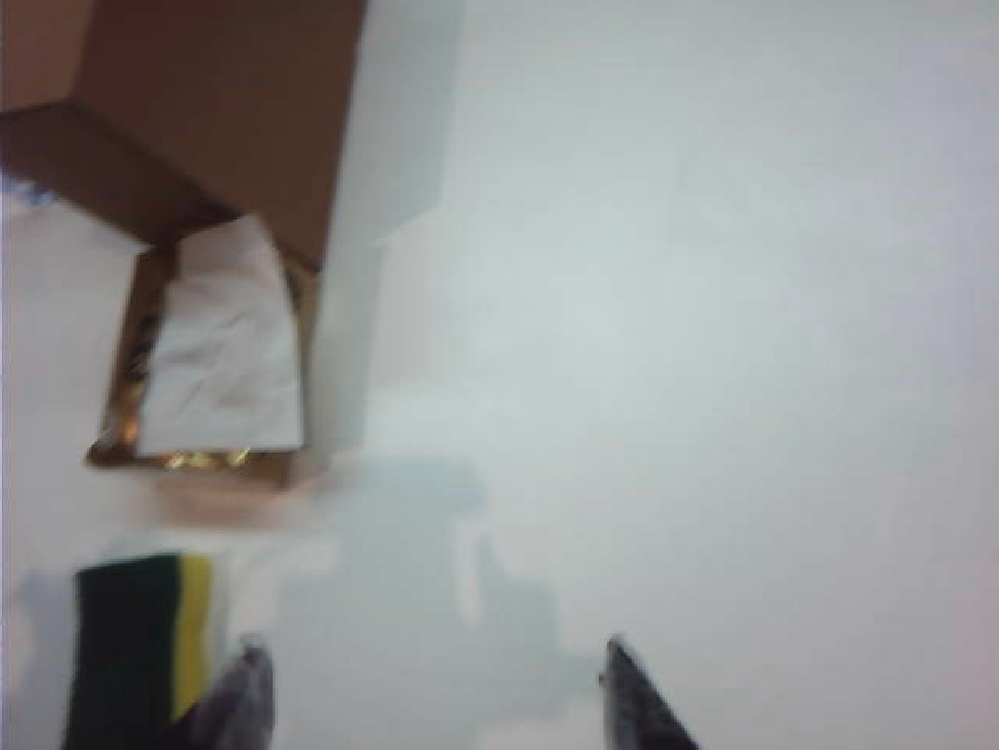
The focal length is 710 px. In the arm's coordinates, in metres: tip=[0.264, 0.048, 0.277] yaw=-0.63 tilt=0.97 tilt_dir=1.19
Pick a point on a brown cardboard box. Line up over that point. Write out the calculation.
Brown cardboard box: pixel (181, 116)
Going straight down, the gripper lands at: (680, 661)
Gap right in the picture ≈ -0.208 m
Gap up in the picture ≈ 0.241 m
Picture right, in the arm's axes = (cos(yaw), sin(yaw)) = (cos(-0.63), sin(-0.63)) = (0.808, -0.589)
Picture up, in the arm's axes = (-sin(yaw), cos(yaw)) = (0.589, 0.808)
Move = gap right × picture right + gap up × picture up = -0.208 × (0.808, -0.589) + 0.241 × (0.589, 0.808) = (-0.026, 0.317) m
Target = tip + move = (0.264, 0.048) + (-0.026, 0.317) = (0.238, 0.365) m
Distance to move = √((-0.026)² + 0.317²) = 0.318 m
Lined up already (within 0.02 m)? 0.318 ≥ 0.02, so no
